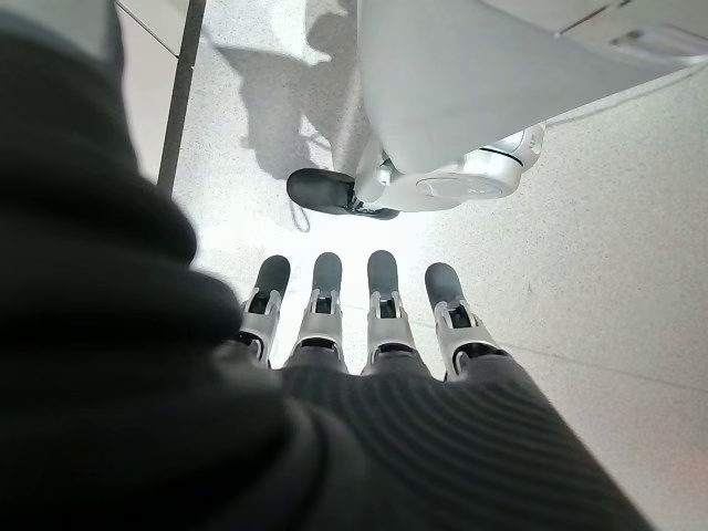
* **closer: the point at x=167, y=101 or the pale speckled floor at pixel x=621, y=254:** point at x=167, y=101
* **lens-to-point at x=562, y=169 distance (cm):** 50.0
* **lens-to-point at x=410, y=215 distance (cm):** 51.3
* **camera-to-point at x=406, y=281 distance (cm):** 53.2
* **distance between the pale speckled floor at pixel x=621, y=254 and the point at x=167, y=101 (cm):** 69.3
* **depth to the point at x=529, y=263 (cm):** 52.5
